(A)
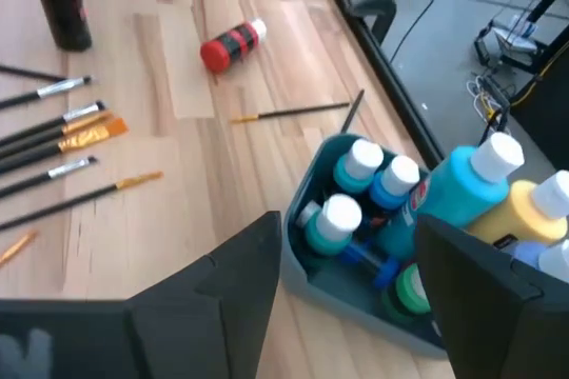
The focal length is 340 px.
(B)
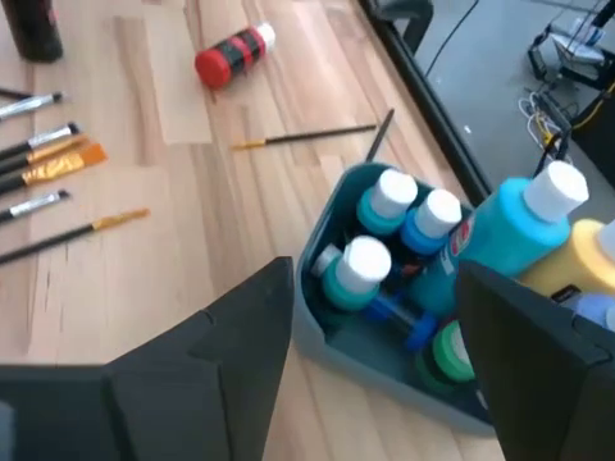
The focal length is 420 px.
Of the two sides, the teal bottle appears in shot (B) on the right.
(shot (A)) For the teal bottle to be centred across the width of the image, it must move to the left.
